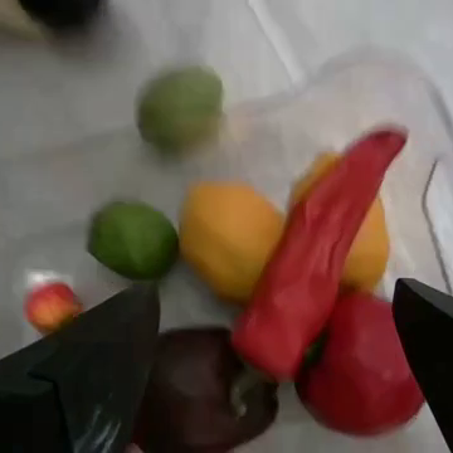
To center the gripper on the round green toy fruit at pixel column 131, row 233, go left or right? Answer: left
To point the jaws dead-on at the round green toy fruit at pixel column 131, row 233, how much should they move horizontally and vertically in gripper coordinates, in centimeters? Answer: 6.8 to the left; 2.2 down
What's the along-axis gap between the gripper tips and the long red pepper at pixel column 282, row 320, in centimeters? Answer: 4.8
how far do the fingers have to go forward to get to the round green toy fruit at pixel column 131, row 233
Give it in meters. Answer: 0.106
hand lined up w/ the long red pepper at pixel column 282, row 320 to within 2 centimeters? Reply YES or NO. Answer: NO
